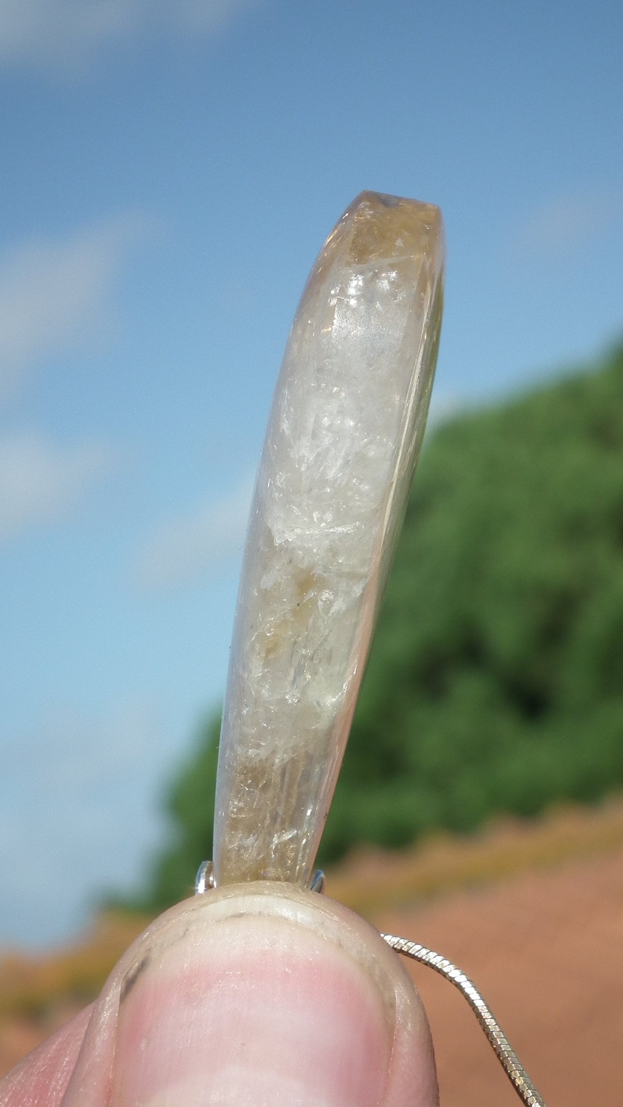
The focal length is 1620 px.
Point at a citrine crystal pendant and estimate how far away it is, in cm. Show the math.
Position in the image: (325, 530)
Edge pixels: (253, 879), (391, 198)
Size in pixels = sqrt((391 - 253)^2 + (879 - 198)^2) = 695 px
True size ≈ 3.9 cm
Distance = focal length * true size / size in pixels = 1620 * 3.9 / 695 = 9.1 cm
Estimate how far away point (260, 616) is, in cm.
9.3
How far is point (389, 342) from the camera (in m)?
0.089
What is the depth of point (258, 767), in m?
0.095
